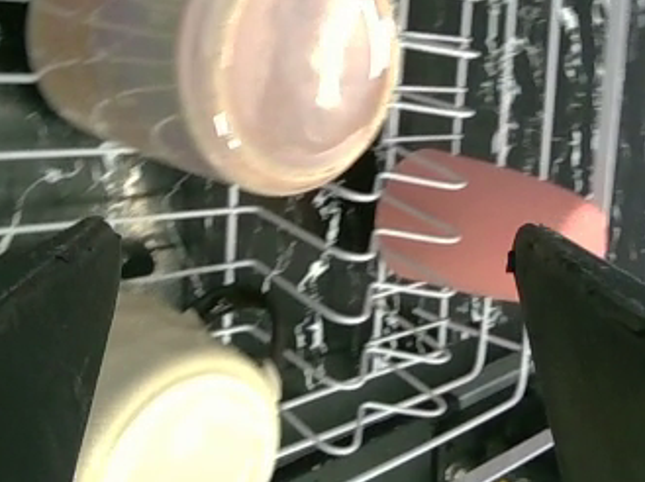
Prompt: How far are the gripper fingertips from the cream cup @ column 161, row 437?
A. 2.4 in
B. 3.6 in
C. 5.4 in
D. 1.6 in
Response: C

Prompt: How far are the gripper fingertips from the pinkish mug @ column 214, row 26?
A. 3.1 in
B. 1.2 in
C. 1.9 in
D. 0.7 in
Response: A

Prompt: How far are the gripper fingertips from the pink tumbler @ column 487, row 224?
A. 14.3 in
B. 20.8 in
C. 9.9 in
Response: C

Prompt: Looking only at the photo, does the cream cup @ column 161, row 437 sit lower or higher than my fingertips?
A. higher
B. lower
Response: B

